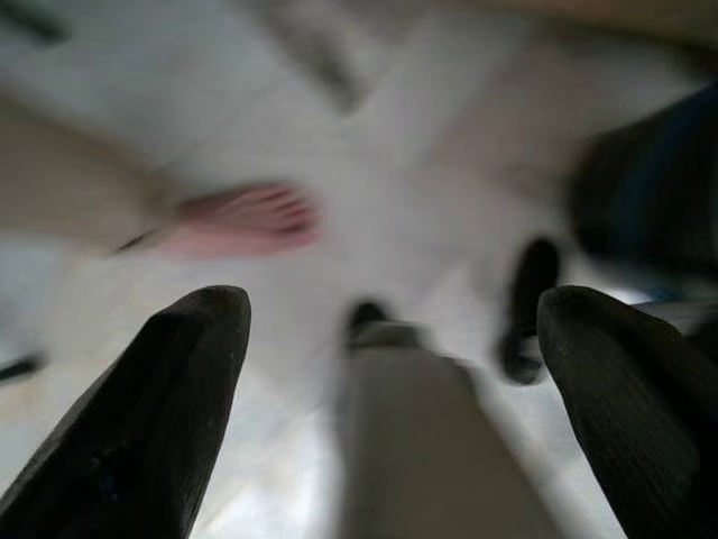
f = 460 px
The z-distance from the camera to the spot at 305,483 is 61 cm.
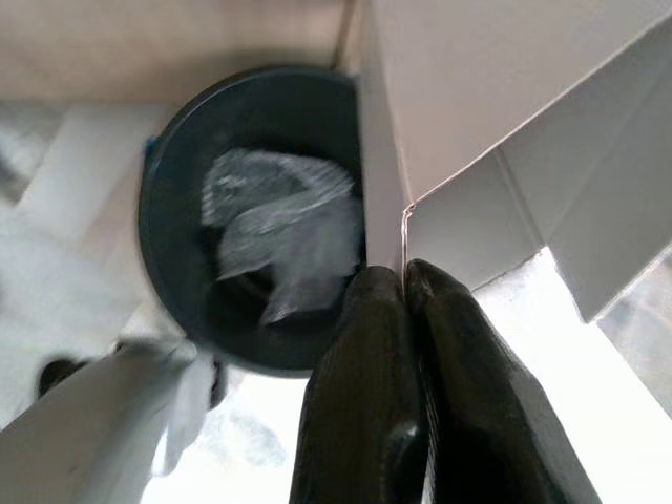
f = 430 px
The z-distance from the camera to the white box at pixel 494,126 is 10 cm.
